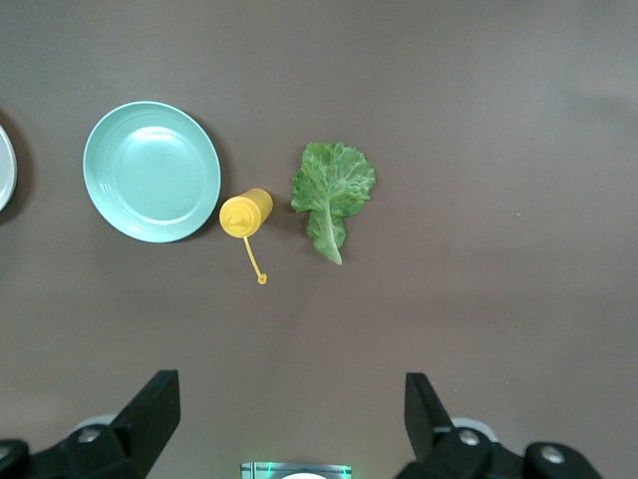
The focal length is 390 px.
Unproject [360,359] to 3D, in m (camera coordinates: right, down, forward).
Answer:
(0.063, 0.194, 0.630)

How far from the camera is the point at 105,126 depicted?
537mm

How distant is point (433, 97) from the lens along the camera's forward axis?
53.7 centimetres

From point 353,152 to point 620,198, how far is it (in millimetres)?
399

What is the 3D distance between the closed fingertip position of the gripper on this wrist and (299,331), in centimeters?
46.8

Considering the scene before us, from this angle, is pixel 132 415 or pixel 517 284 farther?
pixel 517 284

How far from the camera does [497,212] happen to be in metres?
0.570

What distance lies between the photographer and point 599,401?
2.085 ft

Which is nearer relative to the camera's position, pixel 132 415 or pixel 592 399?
pixel 132 415

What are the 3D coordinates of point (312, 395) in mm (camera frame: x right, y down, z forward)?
(-15, 260, 647)

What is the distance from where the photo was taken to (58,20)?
52.8 cm

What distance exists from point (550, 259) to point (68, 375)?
810 millimetres

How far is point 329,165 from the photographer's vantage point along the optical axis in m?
0.552

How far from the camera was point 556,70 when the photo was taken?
52.5 centimetres

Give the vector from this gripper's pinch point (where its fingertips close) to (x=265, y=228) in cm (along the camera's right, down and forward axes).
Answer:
(-7.4, -8.0, 42.3)

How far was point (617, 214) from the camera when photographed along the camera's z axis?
22.28 inches

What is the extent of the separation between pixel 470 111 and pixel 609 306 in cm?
37.9

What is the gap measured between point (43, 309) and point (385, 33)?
2.229 feet

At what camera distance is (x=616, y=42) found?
51.5cm

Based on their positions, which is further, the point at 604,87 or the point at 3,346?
the point at 3,346

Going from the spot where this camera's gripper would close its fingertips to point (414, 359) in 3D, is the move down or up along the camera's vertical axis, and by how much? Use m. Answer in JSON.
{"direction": "down", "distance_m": 0.133}

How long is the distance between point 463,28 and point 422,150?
0.549 feet

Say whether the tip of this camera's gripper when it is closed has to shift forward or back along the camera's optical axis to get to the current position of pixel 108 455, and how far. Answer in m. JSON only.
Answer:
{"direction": "back", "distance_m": 0.066}

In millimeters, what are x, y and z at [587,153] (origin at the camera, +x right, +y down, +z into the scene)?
(382, -126, 548)

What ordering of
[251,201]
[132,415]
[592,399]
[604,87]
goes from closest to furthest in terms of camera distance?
[132,415], [251,201], [604,87], [592,399]

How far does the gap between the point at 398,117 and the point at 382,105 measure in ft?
0.092

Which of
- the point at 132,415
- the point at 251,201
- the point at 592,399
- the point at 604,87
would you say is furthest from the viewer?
the point at 592,399
